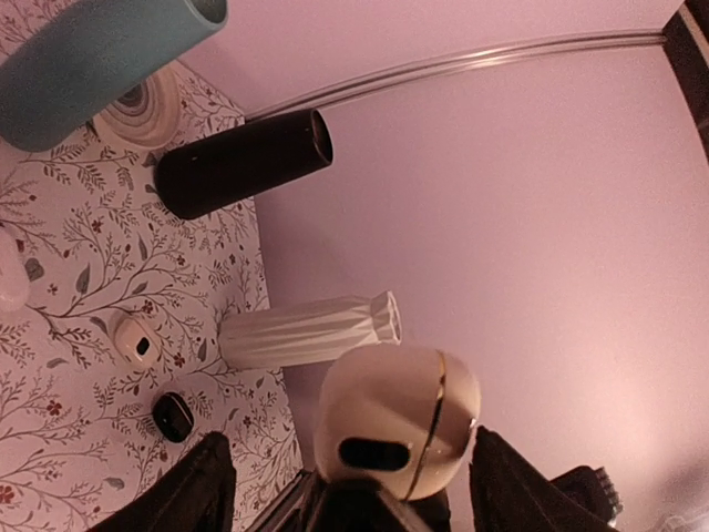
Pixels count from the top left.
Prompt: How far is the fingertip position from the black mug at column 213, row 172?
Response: 38.5 centimeters

